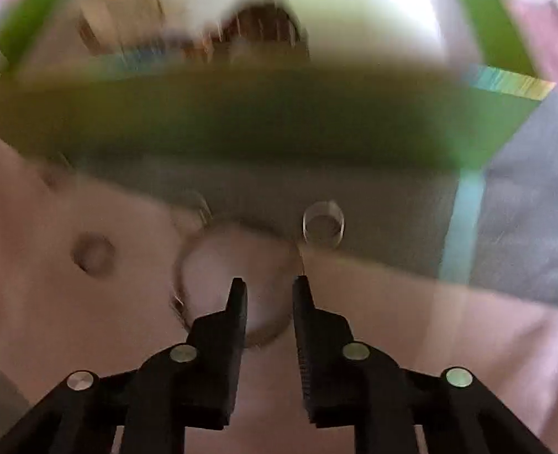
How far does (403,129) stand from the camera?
12.4 cm

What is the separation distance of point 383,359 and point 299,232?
8.2cm

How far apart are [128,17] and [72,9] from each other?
0.237ft

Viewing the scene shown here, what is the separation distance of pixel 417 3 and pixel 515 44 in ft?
0.409

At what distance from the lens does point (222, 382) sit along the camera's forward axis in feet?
0.245

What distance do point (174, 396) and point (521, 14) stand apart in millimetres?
335

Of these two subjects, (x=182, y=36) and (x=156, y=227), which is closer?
(x=156, y=227)

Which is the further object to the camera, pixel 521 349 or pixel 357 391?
pixel 521 349

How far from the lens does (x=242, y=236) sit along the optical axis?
0.153m

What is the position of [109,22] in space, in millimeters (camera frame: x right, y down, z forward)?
(-104, -123, 162)

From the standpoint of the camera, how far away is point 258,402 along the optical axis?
0.432 feet

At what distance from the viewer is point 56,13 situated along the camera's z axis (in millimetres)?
167

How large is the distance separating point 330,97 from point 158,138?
0.080 m

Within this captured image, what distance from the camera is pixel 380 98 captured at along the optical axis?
0.108 m

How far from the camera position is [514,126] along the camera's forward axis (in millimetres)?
111

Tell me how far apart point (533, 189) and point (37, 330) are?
0.920 ft

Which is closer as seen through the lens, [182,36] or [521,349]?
[521,349]

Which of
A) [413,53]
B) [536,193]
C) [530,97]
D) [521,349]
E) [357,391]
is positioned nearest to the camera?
[357,391]

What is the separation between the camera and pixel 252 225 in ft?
0.506

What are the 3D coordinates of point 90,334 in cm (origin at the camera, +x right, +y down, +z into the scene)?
(-9.1, 5.4, 14.2)

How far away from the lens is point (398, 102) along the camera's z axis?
108 mm

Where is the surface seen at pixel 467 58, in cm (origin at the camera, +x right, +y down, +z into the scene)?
(10.7, -9.1, 15.2)

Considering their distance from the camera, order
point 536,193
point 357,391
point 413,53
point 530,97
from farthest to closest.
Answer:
point 413,53 → point 536,193 → point 530,97 → point 357,391
